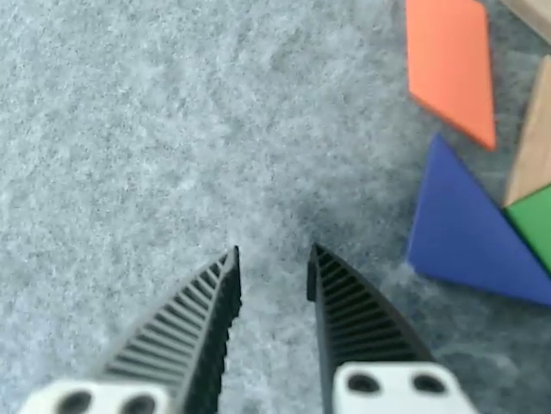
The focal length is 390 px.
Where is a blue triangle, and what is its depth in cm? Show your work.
Location: (463, 243)
Edge pixels: (425, 274), (501, 214)
Span in the image = √((501 − 425)² + (274 − 214)²) = 97 px
Physical span ≈ 2.9 cm
Distance = focal length × physical span / span in the image = 390 × 2.9 / 97 = 11.7 cm
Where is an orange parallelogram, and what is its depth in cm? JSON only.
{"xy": [448, 43], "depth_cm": 13.2}
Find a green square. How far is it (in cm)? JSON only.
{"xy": [529, 215], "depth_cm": 11.6}
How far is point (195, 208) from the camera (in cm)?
16.7
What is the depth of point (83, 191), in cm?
19.1
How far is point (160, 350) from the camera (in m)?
0.088
